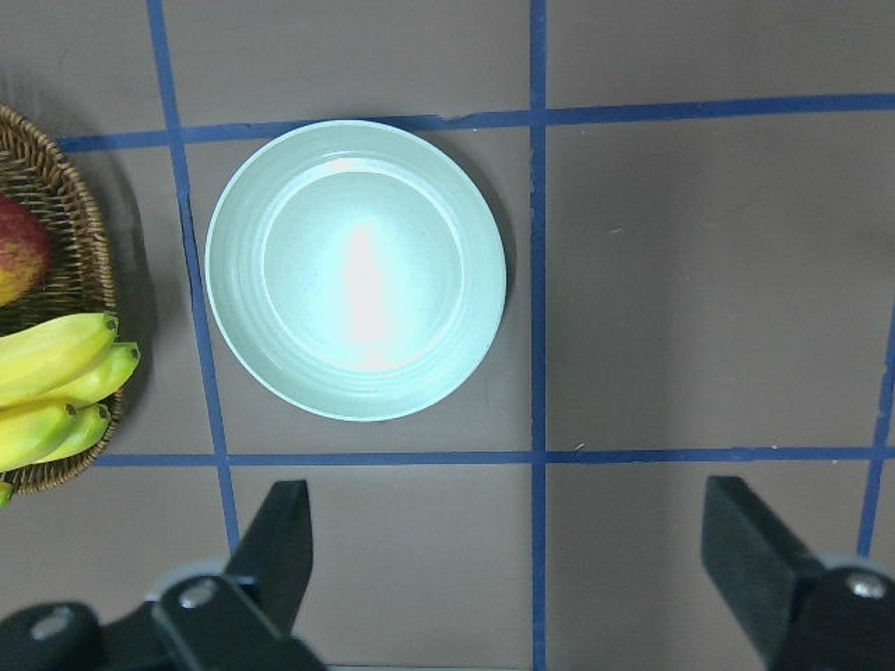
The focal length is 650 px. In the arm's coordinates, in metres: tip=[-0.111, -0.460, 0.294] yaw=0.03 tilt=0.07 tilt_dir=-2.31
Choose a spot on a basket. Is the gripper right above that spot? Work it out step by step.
Basket: pixel (38, 178)
Going straight down, the gripper lands at: (505, 287)
Gap right in the image ~ -0.312 m
Gap up in the image ~ 0.075 m
Image right, in the arm's axes = (cos(yaw), sin(yaw)) = (cos(0.03), sin(0.03)) = (1.000, 0.030)
Image up, in the arm's axes = (-sin(yaw), cos(yaw)) = (-0.030, 1.000)
Move = gap right * image right + gap up * image up = -0.312 * (1.000, 0.030) + 0.075 * (-0.030, 1.000) = (-0.314, 0.066) m
Goal = tip + move = (-0.111, -0.460) + (-0.314, 0.066) = (-0.425, -0.394) m
Length of the move = sqrt((-0.314)**2 + 0.066**2) = 0.321 m
Lined up (within 0.02 m)? 0.321 >= 0.02, so no
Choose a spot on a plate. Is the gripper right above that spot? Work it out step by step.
Plate: pixel (355, 266)
Going straight down, the gripper lands at: (505, 287)
Gap right in the image ~ -0.101 m
Gap up in the image ~ 0.013 m
Image right, in the arm's axes = (cos(yaw), sin(yaw)) = (cos(0.03), sin(0.03)) = (1.000, 0.030)
Image up, in the arm's axes = (-sin(yaw), cos(yaw)) = (-0.030, 1.000)
Move = gap right * image right + gap up * image up = -0.101 * (1.000, 0.030) + 0.013 * (-0.030, 1.000) = (-0.101, 0.010) m
Goal = tip + move = (-0.111, -0.460) + (-0.101, 0.010) = (-0.212, -0.450) m
Length of the move = sqrt((-0.101)**2 + 0.010**2) = 0.101 m
Lined up (within 0.02 m)? 0.101 >= 0.02, so no
